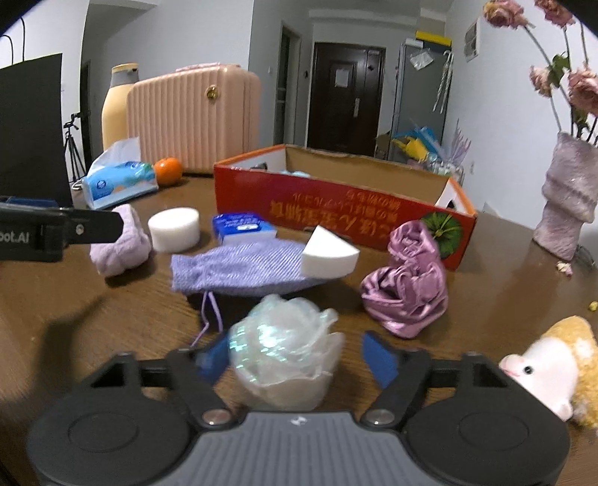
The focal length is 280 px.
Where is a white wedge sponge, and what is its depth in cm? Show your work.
Location: (329, 257)
Edges: (305, 247), (351, 272)
Size in pixels = √((351 - 305)² + (272 - 247)²) = 52 px
Physical size ≈ 3.9 cm
Depth = focal length × physical size / size in pixels = 280 × 3.9 / 52 = 21.0 cm
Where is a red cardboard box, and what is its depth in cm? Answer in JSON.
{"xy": [360, 198], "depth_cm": 28.7}
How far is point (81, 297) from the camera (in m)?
0.205
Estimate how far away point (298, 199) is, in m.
0.315
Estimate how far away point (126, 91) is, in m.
0.494
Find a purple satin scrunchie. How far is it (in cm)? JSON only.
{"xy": [406, 296], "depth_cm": 18.3}
